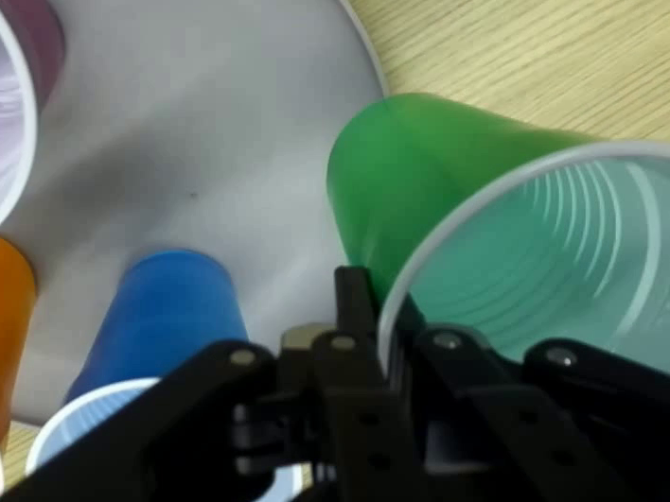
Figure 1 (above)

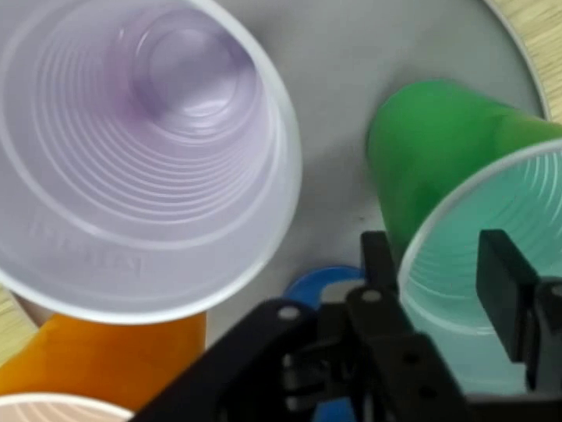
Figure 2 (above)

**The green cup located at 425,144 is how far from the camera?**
18.5 centimeters

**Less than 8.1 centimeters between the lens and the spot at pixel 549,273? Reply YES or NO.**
NO

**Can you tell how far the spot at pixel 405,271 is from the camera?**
15.3 centimeters

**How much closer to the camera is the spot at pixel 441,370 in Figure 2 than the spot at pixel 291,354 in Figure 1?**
4.0 centimeters

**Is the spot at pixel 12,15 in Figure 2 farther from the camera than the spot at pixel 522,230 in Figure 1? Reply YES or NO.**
NO

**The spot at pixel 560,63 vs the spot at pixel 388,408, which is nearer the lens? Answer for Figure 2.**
the spot at pixel 388,408

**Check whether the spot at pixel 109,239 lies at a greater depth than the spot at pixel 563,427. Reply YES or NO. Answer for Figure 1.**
YES

